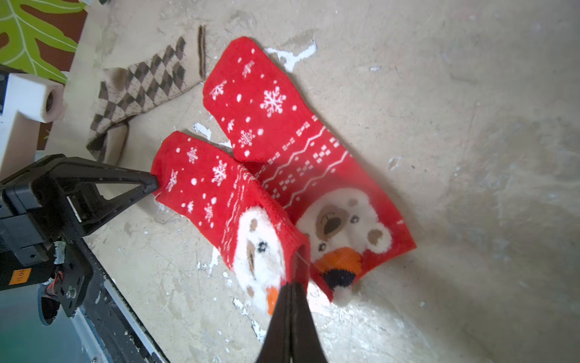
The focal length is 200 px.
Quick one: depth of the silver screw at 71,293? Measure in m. roughly 0.290 meters
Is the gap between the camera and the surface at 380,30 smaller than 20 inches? yes
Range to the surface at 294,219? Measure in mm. roughly 159 millimeters
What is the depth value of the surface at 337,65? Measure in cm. roughly 17.0 centimeters
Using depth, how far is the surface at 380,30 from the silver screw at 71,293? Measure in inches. roughly 18.9 inches
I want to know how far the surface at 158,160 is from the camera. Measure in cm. roughly 24.7 centimeters
